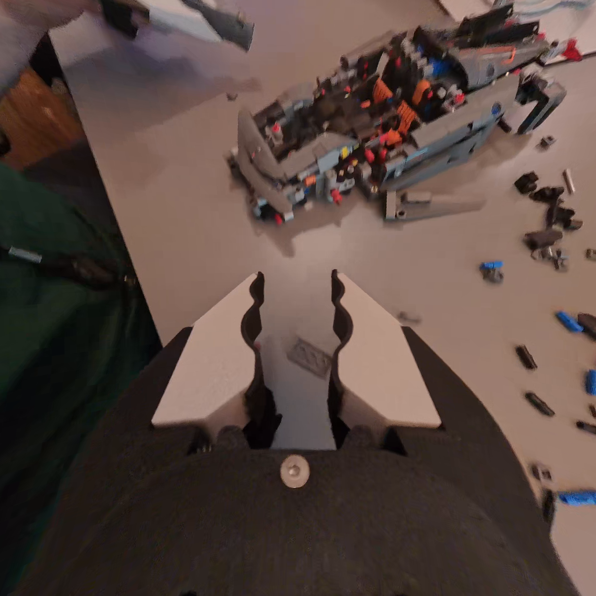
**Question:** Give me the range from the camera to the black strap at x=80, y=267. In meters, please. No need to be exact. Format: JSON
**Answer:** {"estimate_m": 0.19}

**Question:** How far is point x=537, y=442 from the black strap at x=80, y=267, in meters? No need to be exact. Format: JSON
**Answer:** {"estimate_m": 0.33}

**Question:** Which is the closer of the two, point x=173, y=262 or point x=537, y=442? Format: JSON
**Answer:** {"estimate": "point x=537, y=442"}

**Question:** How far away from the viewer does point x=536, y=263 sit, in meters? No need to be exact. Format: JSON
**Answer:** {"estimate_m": 0.19}

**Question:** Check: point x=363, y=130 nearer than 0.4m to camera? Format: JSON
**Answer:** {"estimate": true}

